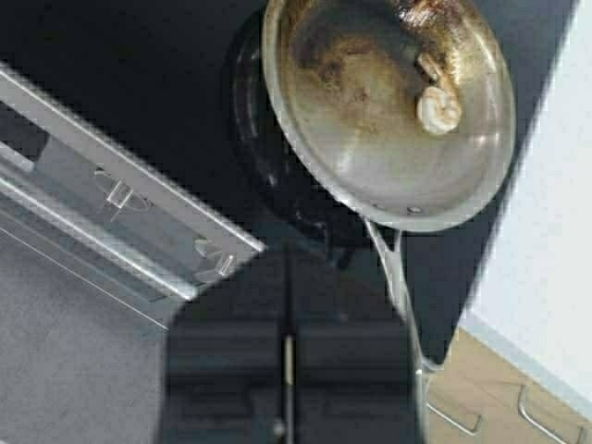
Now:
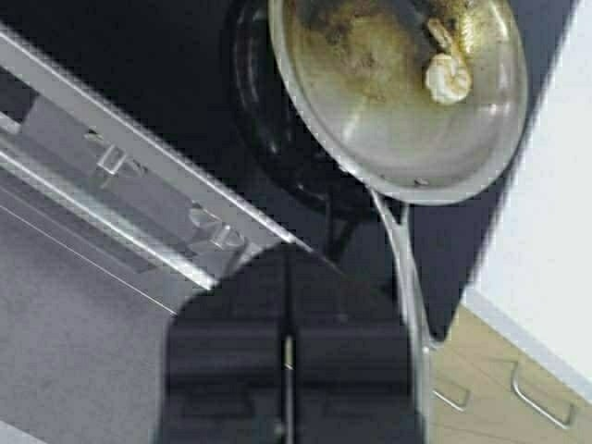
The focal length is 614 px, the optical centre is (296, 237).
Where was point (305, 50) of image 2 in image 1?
[299, 87]
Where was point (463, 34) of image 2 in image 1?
[453, 67]
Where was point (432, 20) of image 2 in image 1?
[423, 55]
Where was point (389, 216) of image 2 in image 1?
[383, 245]
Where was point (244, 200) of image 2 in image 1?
[244, 229]
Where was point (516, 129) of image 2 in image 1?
[506, 156]
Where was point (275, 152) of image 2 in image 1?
[274, 182]
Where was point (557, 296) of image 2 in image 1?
[555, 318]
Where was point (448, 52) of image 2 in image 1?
[438, 84]
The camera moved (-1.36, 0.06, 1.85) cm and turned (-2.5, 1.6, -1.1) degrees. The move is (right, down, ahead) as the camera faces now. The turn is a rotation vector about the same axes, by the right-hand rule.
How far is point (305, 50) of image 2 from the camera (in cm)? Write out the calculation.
In image 1: (299, 87)
Lens distortion: small
With the camera's turn undone = (299, 87) rotated by (2.5, -1.6, 1.1) degrees = (285, 58)
Parallax in x = 285 - 305 = -20 px
Pixels from centre = 285 - 296 = -11 px
Depth = (focal length · move right - pixels from centre · move ahead) / parallax = (614 · (-1.36) - (-11) · 1.85) / (-20) = (-835.04 - (-20.35)) / (-20) = -814.69 / (-20) = 40.7 cm
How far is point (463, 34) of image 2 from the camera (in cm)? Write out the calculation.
In image 1: (453, 67)
Lens distortion: small
With the camera's turn undone = (453, 67) rotated by (2.5, -1.6, 1.1) degrees = (440, 42)
Parallax in x = 440 - 463 = -23 px
Pixels from centre = 440 - 296 = 144 px
Depth = (focal length · move right - pixels from centre · move ahead) / parallax = (614 · (-1.36) - 144 · 1.85) / (-23) = (-835.04 - 266.4) / (-23) = -1101.44 / (-23) = 47.9 cm
